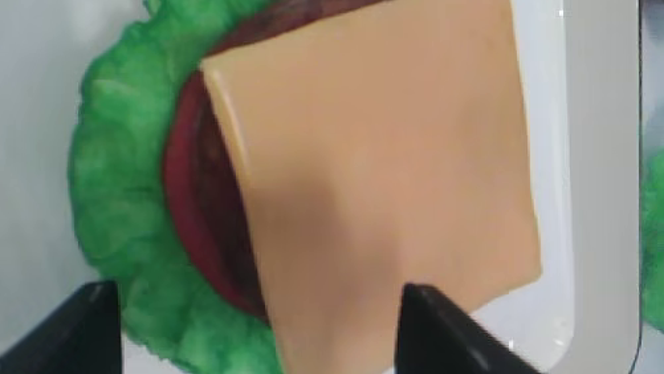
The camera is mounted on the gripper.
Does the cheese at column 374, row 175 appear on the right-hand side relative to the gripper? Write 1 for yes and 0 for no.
1
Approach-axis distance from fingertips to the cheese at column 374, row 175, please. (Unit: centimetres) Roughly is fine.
4 centimetres along the approach axis.
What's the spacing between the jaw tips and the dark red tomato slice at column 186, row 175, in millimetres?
My estimate: 42 millimetres.
